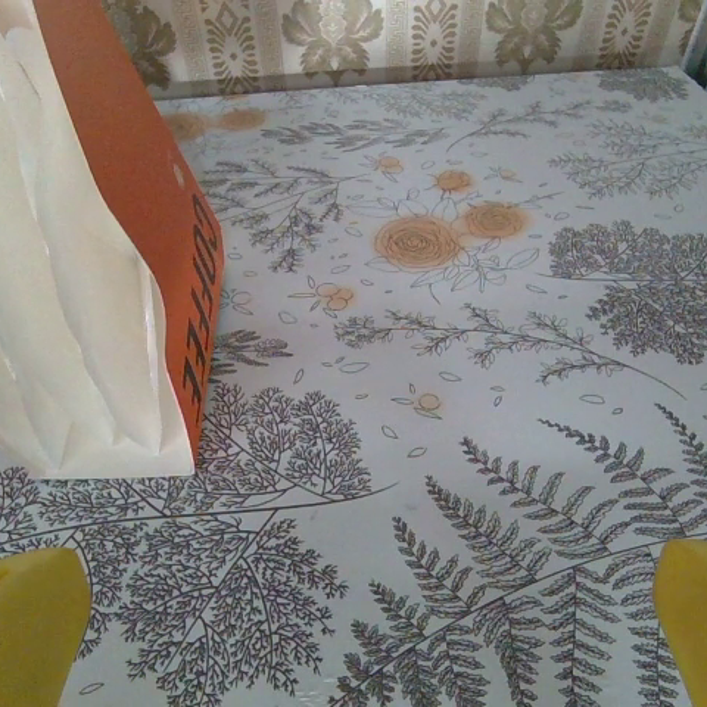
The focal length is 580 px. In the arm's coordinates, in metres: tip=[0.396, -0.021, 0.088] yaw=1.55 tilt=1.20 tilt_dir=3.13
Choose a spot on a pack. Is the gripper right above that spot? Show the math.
Pack: pixel (37, 252)
Where the gripper would land: (378, 690)
Offset right in the image ~ -0.087 m
Offset up in the image ~ 0.085 m
Image right, in the arm's axes = (cos(yaw), sin(yaw)) = (cos(1.55), sin(1.55)) = (0.021, 1.000)
Image up, in the arm's axes = (-sin(yaw), cos(yaw)) = (-1.000, 0.021)
Move = offset right * image right + offset up * image up = -0.087 * (0.021, 1.000) + 0.085 * (-1.000, 0.021) = (-0.087, -0.085) m
Target = tip + move = (0.396, -0.021) + (-0.087, -0.085) = (0.309, -0.106) m
Length of the move = sqrt((-0.087)**2 + (-0.085)**2) = 0.122 m
Lined up (within 0.02 m)? 0.122 >= 0.02, so no
